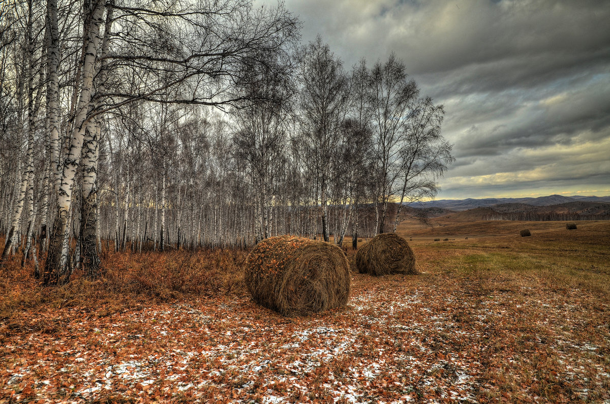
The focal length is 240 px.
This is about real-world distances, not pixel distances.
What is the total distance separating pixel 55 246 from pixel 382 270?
40.3ft

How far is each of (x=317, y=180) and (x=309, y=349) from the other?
13554mm

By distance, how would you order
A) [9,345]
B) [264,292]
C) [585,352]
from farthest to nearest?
[264,292]
[585,352]
[9,345]

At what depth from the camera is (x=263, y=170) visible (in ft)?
49.5

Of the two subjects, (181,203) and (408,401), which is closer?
(408,401)

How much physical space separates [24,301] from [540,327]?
11.2m

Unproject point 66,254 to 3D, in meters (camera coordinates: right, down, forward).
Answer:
(-6.22, 1.38, 6.21)

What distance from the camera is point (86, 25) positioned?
19.3 ft

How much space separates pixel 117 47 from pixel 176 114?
9.48m

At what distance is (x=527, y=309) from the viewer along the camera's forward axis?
6660mm

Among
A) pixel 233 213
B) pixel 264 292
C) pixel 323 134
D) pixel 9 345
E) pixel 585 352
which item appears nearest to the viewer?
pixel 9 345

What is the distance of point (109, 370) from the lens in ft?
11.1

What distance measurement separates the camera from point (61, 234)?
5.91 m

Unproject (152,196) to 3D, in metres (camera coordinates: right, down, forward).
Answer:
(-15.74, -0.58, 24.56)

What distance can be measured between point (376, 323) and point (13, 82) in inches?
610

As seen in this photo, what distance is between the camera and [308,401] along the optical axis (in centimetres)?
312

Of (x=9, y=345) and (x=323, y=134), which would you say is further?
(x=323, y=134)

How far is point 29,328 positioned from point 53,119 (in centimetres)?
539

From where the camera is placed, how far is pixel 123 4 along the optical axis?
6273 millimetres

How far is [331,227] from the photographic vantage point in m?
57.8

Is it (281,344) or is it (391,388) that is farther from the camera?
(281,344)

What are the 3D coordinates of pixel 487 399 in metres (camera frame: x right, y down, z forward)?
(2.45, 2.66, 3.21)

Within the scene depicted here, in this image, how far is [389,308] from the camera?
7.16 metres
